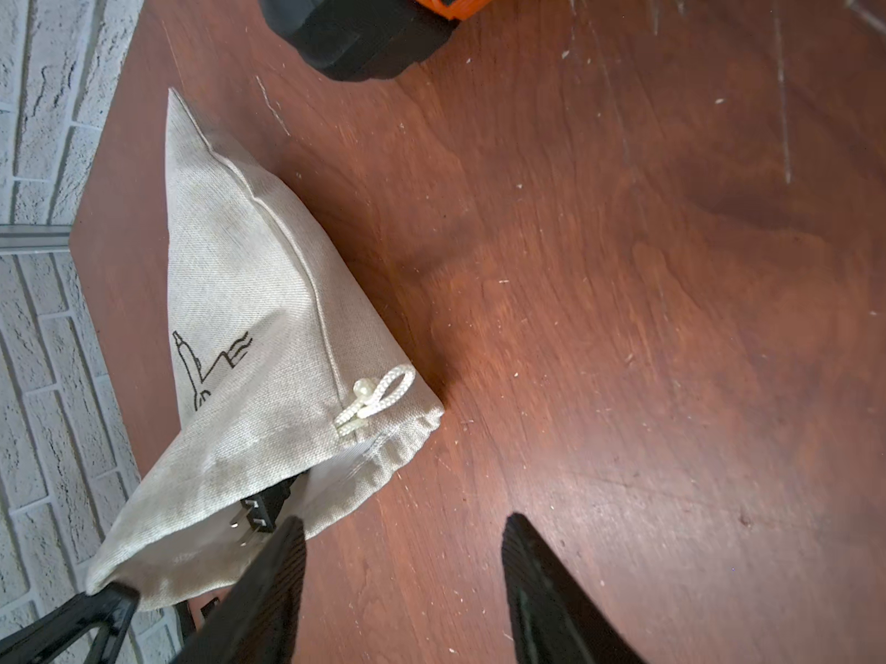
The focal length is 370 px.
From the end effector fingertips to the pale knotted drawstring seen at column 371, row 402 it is 7.8 centimetres.
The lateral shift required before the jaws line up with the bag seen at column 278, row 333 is 7.0 centimetres to the left.
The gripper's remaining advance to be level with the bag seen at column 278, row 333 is 11.2 centimetres.
